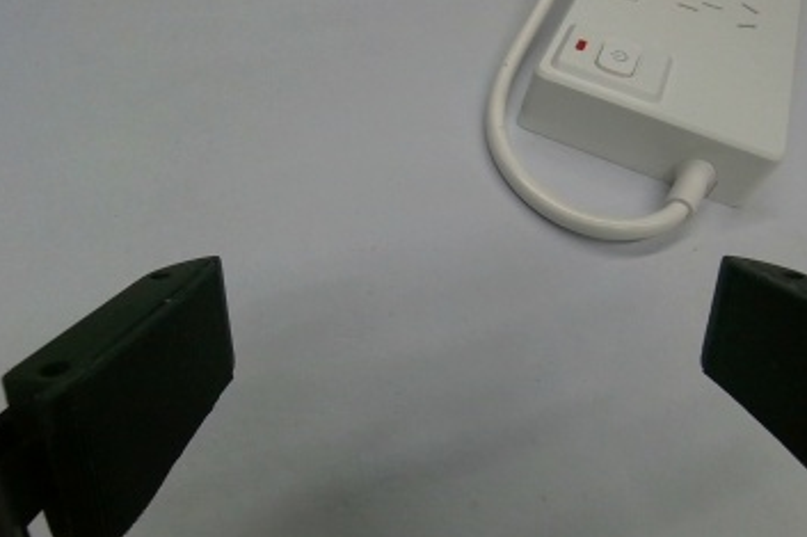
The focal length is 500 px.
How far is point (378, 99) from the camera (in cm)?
19.1
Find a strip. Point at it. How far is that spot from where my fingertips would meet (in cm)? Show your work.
Where the fingertips would meet: at (478, 278), depth: about 11.2 cm
Strip: at (682, 87), depth: about 17.1 cm
Forward = object depth - fingertip depth = 17.1 - 11.2 = 5.9 cm
Right of the fingertips: about 7.6 cm
Down from the fingertips: about -6.5 cm
Total distance = sqrt(forward^2 + right^2 + down^2) = sqrt(5.9^2 + 7.6^2 + (-6.5)^2) = 11.6 cm
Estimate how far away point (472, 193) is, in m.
0.171
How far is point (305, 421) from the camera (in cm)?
12.9
